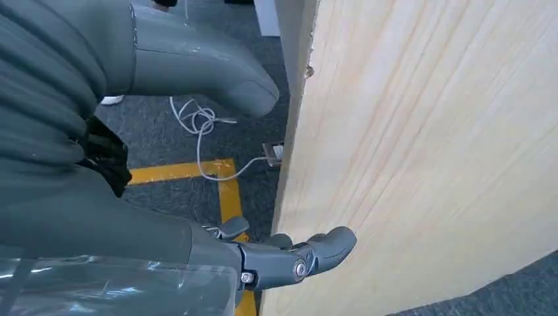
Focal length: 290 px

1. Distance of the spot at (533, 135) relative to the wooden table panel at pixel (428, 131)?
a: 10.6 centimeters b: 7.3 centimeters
a
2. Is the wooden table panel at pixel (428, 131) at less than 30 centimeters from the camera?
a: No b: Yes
b
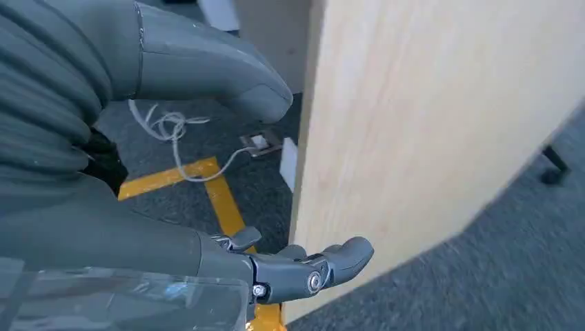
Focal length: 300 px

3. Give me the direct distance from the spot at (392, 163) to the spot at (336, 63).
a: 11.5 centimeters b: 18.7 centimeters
b
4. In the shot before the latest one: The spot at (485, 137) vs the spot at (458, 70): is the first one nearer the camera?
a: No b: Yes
a
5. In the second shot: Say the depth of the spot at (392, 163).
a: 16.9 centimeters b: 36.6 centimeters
b
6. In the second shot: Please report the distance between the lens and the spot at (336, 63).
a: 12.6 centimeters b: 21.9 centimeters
b
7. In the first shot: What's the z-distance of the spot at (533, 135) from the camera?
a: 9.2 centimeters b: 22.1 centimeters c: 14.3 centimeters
b
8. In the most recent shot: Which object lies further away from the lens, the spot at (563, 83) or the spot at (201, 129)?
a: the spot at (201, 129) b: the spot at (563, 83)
a
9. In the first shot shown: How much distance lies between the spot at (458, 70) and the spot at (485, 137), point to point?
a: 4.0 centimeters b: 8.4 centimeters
b
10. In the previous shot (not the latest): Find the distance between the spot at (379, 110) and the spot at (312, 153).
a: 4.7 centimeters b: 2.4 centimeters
a
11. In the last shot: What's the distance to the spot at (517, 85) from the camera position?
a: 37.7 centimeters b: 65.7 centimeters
a
